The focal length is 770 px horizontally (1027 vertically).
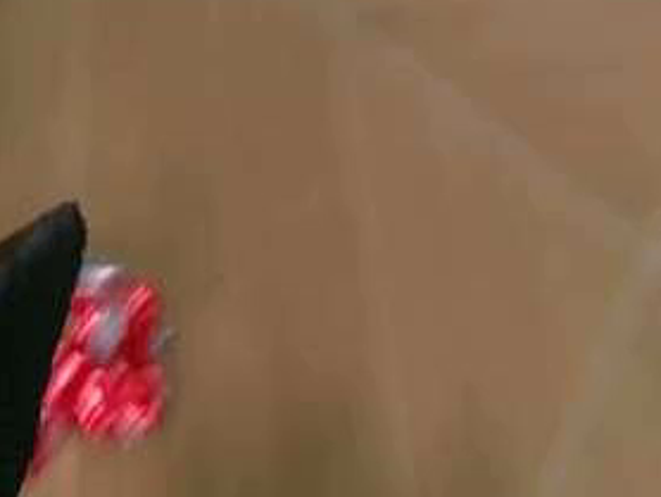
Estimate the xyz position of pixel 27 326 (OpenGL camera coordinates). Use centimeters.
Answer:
(-3.9, -0.7, -9.7)

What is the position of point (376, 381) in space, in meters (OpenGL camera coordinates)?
(0.020, -0.044, -0.340)

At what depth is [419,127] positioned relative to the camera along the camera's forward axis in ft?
1.290

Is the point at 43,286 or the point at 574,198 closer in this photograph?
the point at 43,286

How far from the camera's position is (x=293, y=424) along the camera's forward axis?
33.1cm

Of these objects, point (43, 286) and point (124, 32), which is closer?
point (43, 286)

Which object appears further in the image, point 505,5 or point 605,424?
point 505,5

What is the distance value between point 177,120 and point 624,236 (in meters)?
0.228

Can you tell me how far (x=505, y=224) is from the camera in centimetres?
37.3

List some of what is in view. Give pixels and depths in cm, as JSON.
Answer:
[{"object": "can", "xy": [103, 367], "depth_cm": 30.0}]

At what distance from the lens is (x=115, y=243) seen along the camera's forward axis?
0.364m

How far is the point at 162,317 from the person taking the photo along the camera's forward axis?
0.350 m

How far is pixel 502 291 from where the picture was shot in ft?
1.176

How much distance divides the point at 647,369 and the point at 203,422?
20.0cm

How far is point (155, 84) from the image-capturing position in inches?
15.75

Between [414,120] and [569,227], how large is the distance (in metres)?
0.087

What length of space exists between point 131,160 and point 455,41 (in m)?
0.180

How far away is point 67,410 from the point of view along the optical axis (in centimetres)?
31.1
